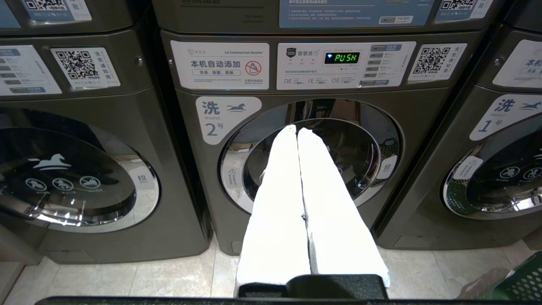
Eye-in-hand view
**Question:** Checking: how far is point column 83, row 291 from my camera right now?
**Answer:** From the viewpoint of this photo, point column 83, row 291 is 111.7 centimeters away.

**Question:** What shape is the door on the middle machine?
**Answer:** Round

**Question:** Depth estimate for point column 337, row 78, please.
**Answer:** From the lens, point column 337, row 78 is about 59.1 centimeters away.

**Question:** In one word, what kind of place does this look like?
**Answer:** Laundromat

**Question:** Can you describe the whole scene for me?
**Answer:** Dark grey front-loading machines stand side by side on a pale tiled floor, with white labels and QR codes on their panels. The middle one has a lit display reading PUSH and a sticker marked with a 2. A gripper with two long white fingers reaches toward it from the bottom of the view.

